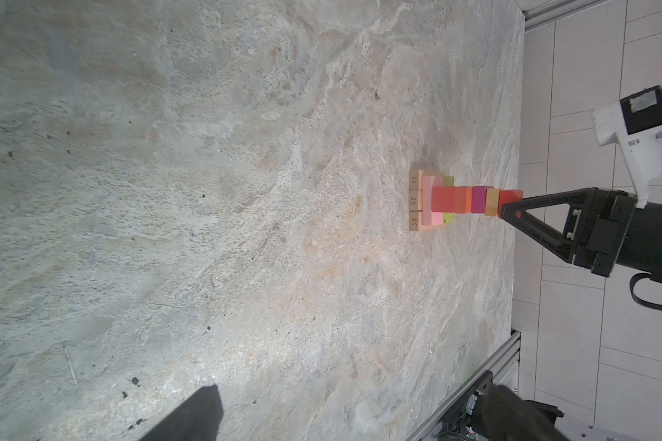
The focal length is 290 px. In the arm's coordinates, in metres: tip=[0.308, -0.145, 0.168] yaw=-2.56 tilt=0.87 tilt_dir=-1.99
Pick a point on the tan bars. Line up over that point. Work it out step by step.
Tan bars: at (414, 199)
Going straight down, the gripper lands at: (191, 305)
Gap right in the picture ~ 0.269 m
Gap up in the picture ~ 0.084 m
Picture right, in the arm's axes = (cos(yaw), sin(yaw)) = (cos(-2.56), sin(-2.56)) = (-0.836, -0.549)
Picture up, in the arm's axes = (-sin(yaw), cos(yaw)) = (0.549, -0.836)
Move = gap right * picture right + gap up * picture up = 0.269 * (-0.836, -0.549) + 0.084 * (0.549, -0.836) = (-0.179, -0.218) m
New position = tip + move = (0.308, -0.145) + (-0.179, -0.218) = (0.129, -0.363) m
Distance to move = sqrt((-0.179)**2 + (-0.218)**2) = 0.282 m
Lined up before moving (within 0.02 m)? 0.282 >= 0.02, so no
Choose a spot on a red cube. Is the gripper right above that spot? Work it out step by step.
Red cube: at (511, 196)
Going straight down, the gripper lands at: (191, 305)
Gap right in the picture ~ 0.323 m
Gap up in the picture ~ 0.086 m
Picture right, in the arm's axes = (cos(yaw), sin(yaw)) = (cos(-2.56), sin(-2.56)) = (-0.836, -0.549)
Picture up, in the arm's axes = (-sin(yaw), cos(yaw)) = (0.549, -0.836)
Move = gap right * picture right + gap up * picture up = 0.323 * (-0.836, -0.549) + 0.086 * (0.549, -0.836) = (-0.223, -0.249) m
New position = tip + move = (0.308, -0.145) + (-0.223, -0.249) = (0.085, -0.394) m
Distance to move = sqrt((-0.223)**2 + (-0.249)**2) = 0.334 m
Lined up (within 0.02 m)? 0.334 >= 0.02, so no
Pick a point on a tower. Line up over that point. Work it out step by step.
Tower: at (455, 199)
Going straight down, the gripper lands at: (191, 305)
Gap right in the picture ~ 0.305 m
Gap up in the picture ~ 0.083 m
Picture right, in the arm's axes = (cos(yaw), sin(yaw)) = (cos(-2.56), sin(-2.56)) = (-0.836, -0.549)
Picture up, in the arm's axes = (-sin(yaw), cos(yaw)) = (0.549, -0.836)
Move = gap right * picture right + gap up * picture up = 0.305 * (-0.836, -0.549) + 0.083 * (0.549, -0.836) = (-0.209, -0.237) m
New position = tip + move = (0.308, -0.145) + (-0.209, -0.237) = (0.099, -0.382) m
Distance to move = sqrt((-0.209)**2 + (-0.237)**2) = 0.316 m
Lined up before moving (within 0.02 m)? 0.316 >= 0.02, so no
